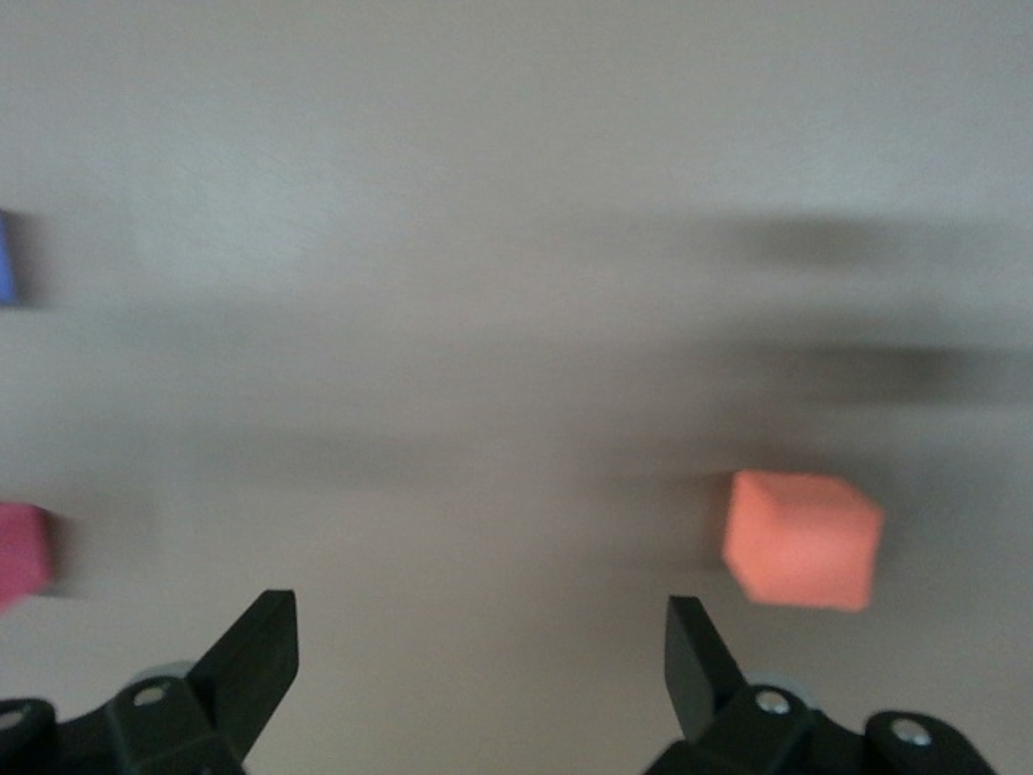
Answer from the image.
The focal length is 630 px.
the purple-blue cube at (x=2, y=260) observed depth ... 396 millimetres
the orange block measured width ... 88 millimetres
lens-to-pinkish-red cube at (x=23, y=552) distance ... 423 millimetres
